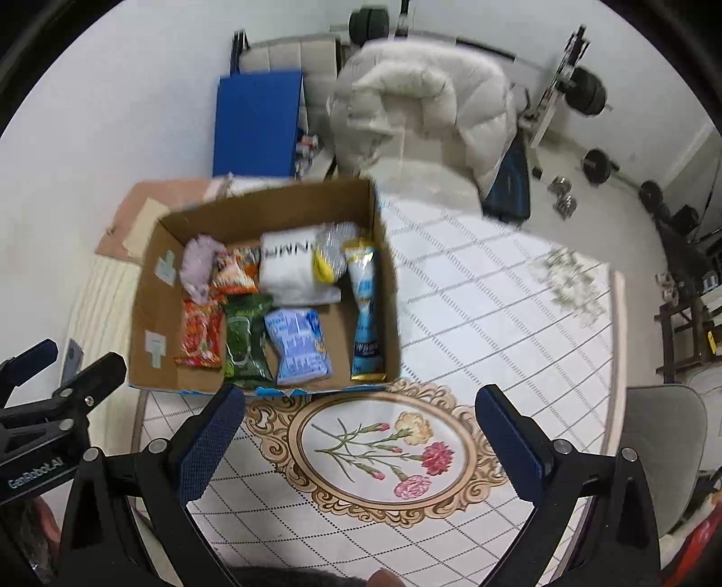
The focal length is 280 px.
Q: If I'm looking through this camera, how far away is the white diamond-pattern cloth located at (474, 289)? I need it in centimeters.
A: 39.3 cm
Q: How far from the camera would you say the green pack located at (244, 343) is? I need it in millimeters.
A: 326 mm
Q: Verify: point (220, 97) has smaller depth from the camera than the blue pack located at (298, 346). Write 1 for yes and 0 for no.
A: 0
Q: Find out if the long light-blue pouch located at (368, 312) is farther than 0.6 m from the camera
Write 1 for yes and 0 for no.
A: 0
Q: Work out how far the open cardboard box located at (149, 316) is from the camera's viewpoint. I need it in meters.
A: 0.318 m
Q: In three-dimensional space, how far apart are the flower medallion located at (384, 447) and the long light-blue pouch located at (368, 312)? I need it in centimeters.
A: 17.9 cm
